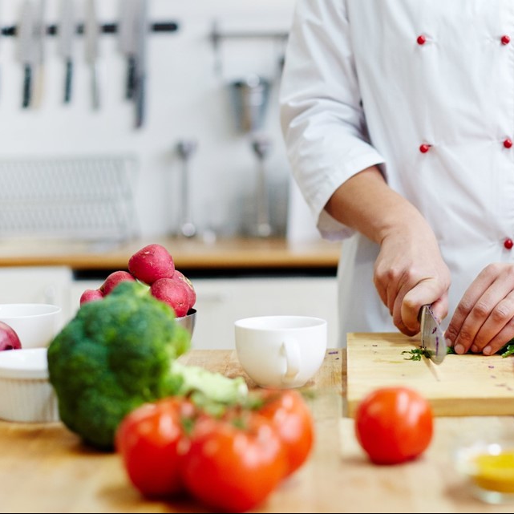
the depth at the metal utensil at (186, 207)?
A) 2.77 metres B) 1.82 metres
A
How far from the camera would you say the small glass bowl at (508, 464) is?
A) 0.45 metres B) 0.96 metres
B
Give me the range from the camera to the white ceramic bowl at (18, 320).
A) 1.27 metres B) 2.60 metres C) 5.34 metres
A
